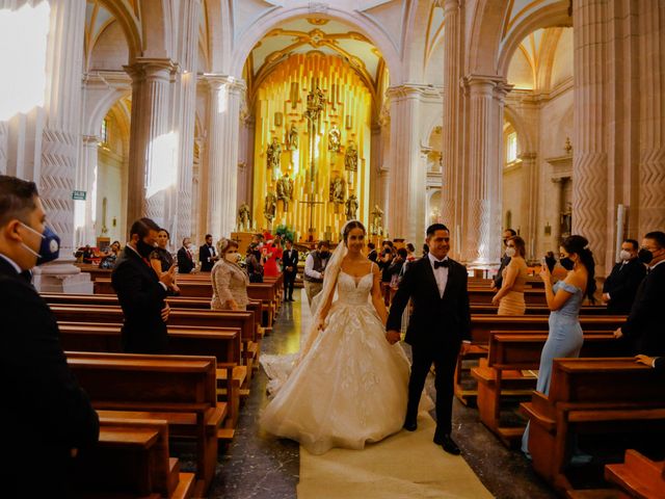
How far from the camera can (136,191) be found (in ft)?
38.2

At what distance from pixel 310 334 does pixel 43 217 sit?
11.0 feet

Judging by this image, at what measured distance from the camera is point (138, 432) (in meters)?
2.02

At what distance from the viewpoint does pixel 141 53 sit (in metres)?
11.9

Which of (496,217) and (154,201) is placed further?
(496,217)

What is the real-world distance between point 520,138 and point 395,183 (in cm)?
661

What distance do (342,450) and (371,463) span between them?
30 cm

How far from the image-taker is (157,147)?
11.8 meters

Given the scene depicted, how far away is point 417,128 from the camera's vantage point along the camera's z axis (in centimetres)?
2180

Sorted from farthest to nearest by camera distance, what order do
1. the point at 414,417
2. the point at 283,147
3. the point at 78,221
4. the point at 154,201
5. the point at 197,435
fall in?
the point at 283,147 > the point at 78,221 > the point at 154,201 > the point at 414,417 > the point at 197,435

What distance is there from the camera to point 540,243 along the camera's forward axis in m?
22.2

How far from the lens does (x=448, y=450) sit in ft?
12.6

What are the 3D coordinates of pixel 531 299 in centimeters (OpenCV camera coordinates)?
(335, 85, 822)

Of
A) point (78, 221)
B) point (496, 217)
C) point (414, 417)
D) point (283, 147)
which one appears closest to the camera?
point (414, 417)

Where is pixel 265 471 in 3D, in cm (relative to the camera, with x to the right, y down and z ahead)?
(-48, 160, 353)

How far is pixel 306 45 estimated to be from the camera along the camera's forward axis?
30.5 metres

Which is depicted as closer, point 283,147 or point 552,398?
point 552,398

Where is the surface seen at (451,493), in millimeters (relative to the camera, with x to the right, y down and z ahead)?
(780, 1597, 3203)

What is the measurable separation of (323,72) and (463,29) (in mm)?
18718

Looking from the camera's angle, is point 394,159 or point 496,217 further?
point 394,159

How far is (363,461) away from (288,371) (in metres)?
2.37

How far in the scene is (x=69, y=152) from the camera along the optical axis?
6734 mm

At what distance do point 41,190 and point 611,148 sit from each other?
26.9 ft
